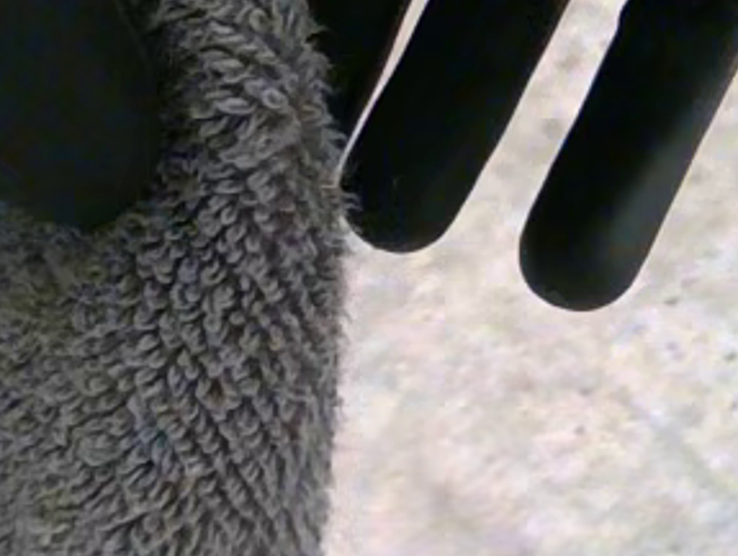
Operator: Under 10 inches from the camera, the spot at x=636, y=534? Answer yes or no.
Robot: no
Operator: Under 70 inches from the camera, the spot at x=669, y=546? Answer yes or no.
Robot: yes
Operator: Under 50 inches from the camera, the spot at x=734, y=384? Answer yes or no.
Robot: yes
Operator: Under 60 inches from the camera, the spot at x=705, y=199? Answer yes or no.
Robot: yes
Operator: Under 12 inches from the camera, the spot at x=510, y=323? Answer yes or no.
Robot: no
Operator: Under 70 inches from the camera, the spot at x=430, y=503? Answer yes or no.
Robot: yes
